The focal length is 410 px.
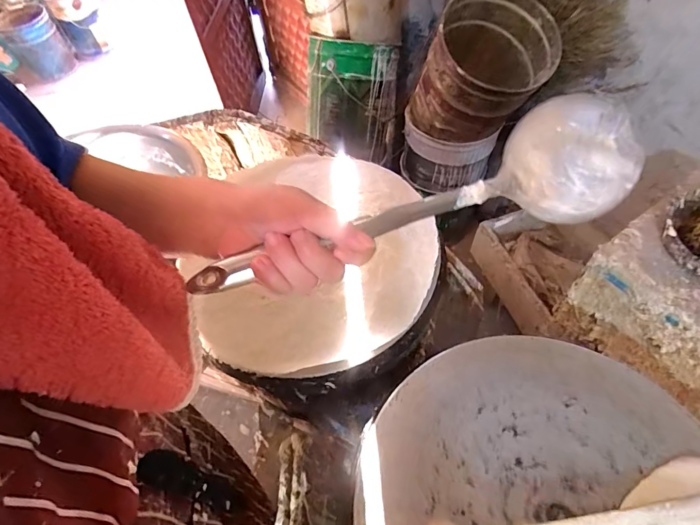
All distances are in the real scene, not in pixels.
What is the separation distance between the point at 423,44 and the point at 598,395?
1363mm

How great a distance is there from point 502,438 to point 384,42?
3.749 ft

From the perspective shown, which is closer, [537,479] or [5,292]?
[5,292]

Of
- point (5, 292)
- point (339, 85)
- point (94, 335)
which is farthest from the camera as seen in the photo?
point (339, 85)

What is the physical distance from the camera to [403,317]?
1.739ft

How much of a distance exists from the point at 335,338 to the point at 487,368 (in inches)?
7.42

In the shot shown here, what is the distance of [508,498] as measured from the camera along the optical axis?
408 millimetres

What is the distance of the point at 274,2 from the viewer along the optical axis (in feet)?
6.76

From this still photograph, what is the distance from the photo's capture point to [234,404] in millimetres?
1346

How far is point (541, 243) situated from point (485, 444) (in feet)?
3.71

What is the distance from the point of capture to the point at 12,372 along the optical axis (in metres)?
0.18

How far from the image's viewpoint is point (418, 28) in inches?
56.71

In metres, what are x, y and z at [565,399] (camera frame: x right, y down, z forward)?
(0.238, 0.152, 0.457)

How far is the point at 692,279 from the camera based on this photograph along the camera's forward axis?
21.83 inches

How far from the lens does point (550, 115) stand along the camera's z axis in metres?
0.32

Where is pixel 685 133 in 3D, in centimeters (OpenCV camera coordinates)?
(82.6, -31.8, 101.6)

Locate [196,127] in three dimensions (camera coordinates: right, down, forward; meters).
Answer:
(-0.424, -0.373, 1.138)

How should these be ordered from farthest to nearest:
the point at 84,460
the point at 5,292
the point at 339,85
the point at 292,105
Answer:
the point at 292,105 > the point at 339,85 > the point at 84,460 > the point at 5,292

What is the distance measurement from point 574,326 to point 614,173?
1.466 feet

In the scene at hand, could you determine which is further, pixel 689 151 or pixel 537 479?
pixel 689 151

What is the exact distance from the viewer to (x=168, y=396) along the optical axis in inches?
9.84

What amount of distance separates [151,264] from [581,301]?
0.63m

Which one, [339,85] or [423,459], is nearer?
[423,459]
